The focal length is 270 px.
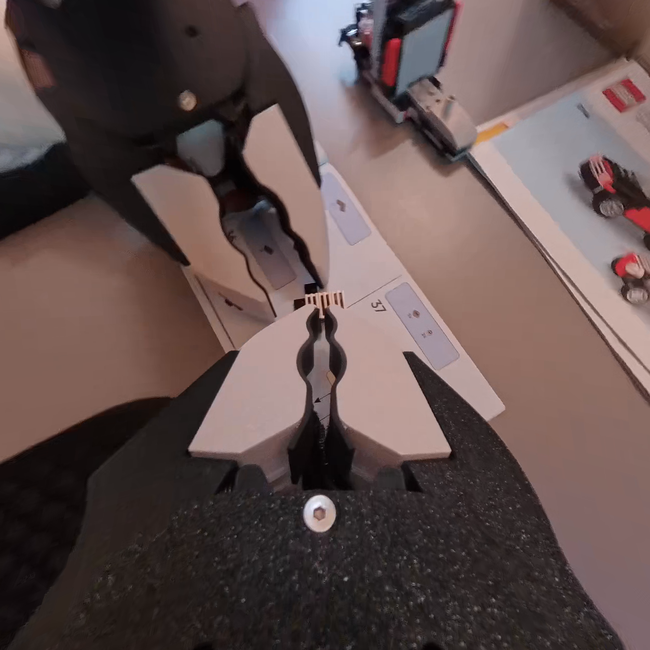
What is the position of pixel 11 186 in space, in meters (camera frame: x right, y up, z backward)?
(-0.224, 0.099, -0.194)

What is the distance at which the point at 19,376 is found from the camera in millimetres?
184

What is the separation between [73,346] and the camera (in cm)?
18.5

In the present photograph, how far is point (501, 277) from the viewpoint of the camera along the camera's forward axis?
0.551 feet

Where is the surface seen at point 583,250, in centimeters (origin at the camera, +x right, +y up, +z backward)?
(15.6, 4.5, -16.4)

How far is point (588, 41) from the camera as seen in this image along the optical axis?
0.196 m

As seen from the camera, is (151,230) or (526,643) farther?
(151,230)

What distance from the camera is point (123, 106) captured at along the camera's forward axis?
10.2 centimetres

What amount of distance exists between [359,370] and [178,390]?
0.445 ft

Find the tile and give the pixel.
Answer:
[323,300]

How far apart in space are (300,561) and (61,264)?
10.20 inches

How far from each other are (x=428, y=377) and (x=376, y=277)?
0.101 m

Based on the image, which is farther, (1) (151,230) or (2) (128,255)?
(2) (128,255)

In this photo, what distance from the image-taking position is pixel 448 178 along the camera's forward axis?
18.5cm

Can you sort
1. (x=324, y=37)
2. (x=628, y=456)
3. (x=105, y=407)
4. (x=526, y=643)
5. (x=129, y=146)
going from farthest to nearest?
(x=324, y=37) → (x=105, y=407) → (x=628, y=456) → (x=129, y=146) → (x=526, y=643)

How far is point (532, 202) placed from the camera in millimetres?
173

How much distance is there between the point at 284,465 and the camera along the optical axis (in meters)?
0.074

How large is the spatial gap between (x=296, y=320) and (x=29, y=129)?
0.195 metres
